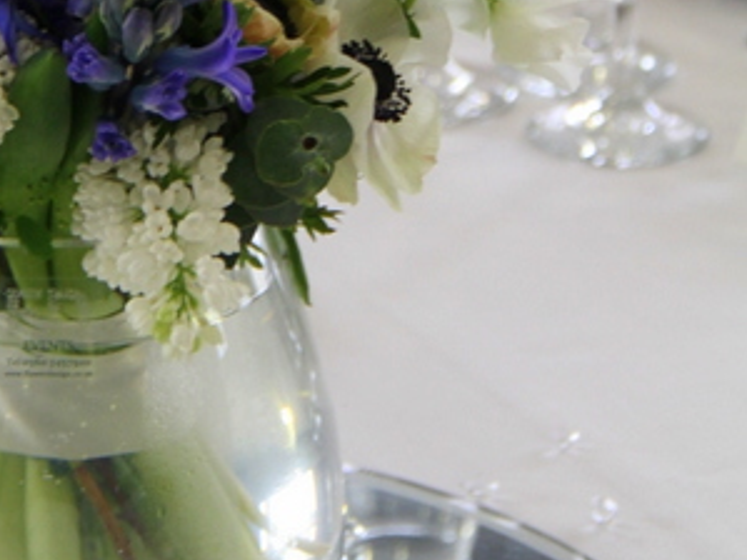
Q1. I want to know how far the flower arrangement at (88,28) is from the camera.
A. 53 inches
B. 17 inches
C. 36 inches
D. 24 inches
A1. C

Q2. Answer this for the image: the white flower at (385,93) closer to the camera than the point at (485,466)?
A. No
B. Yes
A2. B

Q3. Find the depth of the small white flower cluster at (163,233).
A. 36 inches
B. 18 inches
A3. A

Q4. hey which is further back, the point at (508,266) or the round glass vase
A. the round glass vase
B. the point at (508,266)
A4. B

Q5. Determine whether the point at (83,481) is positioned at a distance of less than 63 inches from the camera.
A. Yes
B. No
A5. A

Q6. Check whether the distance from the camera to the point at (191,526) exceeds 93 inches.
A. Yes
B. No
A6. B

